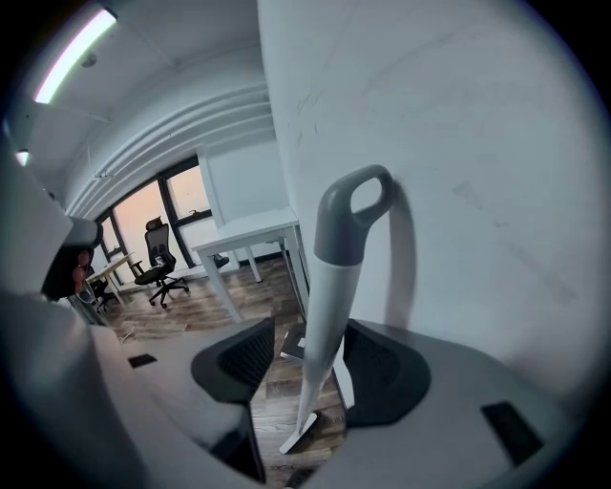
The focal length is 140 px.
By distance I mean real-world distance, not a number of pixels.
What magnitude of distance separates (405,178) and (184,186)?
2794 millimetres

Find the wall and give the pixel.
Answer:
[458,144]

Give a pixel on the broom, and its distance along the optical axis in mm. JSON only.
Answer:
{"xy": [330, 287], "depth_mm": 68}

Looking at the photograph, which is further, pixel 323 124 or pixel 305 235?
pixel 305 235

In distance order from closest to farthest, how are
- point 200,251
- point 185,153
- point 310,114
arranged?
point 310,114 < point 200,251 < point 185,153

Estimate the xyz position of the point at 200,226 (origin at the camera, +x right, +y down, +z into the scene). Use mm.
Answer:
(-1760, -352, 2064)

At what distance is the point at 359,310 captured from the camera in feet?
0.445

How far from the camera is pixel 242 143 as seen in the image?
1.522m

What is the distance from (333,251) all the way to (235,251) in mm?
2271

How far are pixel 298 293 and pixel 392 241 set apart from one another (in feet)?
2.736

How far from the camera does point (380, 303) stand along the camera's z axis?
92 mm

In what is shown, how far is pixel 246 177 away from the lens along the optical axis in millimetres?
1686

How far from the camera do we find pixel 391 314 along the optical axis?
0.257 ft

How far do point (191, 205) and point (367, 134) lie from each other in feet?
8.954

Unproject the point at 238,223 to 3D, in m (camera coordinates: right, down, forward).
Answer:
(-0.555, -0.204, 1.104)

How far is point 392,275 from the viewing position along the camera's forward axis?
0.240ft

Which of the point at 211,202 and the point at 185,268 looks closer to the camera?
the point at 211,202

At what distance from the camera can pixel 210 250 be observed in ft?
2.299

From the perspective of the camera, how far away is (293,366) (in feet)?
2.423
